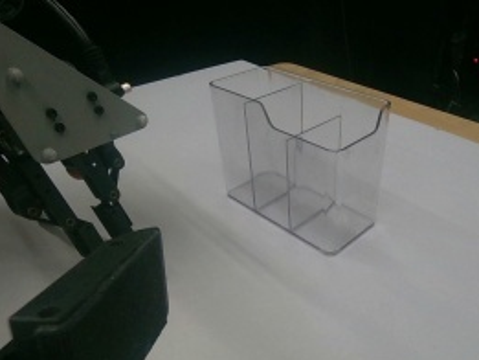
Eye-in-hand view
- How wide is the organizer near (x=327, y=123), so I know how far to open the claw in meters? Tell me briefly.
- Roughly 0.130m.
